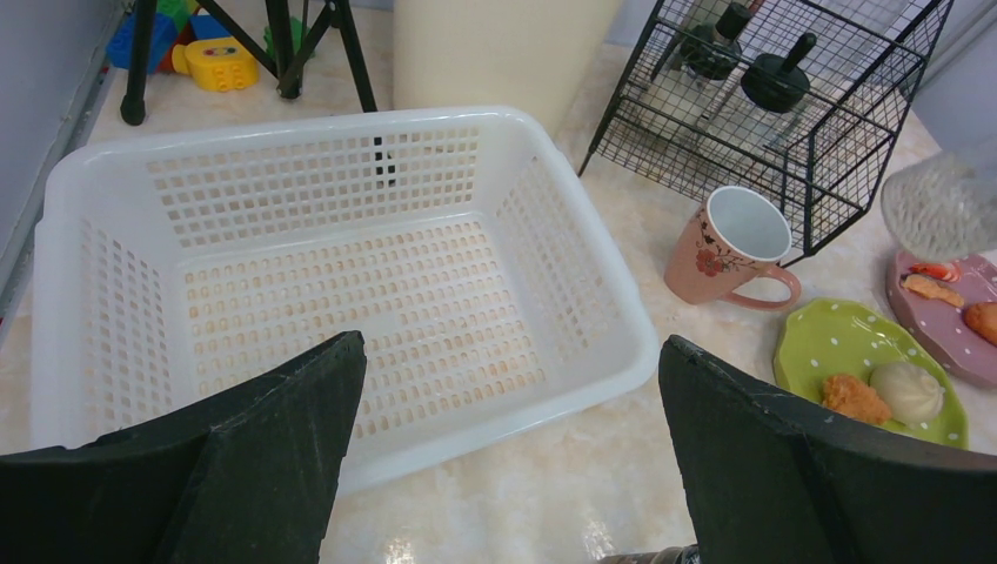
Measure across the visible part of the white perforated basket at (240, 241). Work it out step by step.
Actual span ≈ 35.2 cm
Edges: (34, 334), (630, 276)
Span in pixels = √((630 − 34)² + (334 − 276)²) = 599 px
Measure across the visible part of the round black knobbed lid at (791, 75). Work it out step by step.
Actual span ≈ 5.4 cm
Edges: (770, 54), (807, 92)
Span in pixels = √((807 − 770)² + (92 − 54)²) = 53 px
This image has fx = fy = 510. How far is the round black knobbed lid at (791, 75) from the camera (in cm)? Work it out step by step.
Distance = focal length × actual span / span in pixels = 510 × 5.4 / 53 = 52.0 cm
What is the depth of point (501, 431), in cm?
29.5
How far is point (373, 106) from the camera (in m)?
0.45
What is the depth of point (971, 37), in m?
0.79
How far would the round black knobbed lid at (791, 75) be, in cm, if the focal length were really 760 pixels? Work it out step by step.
Distance = focal length × actual span / span in pixels = 760 × 5.4 / 53 = 77.4 cm
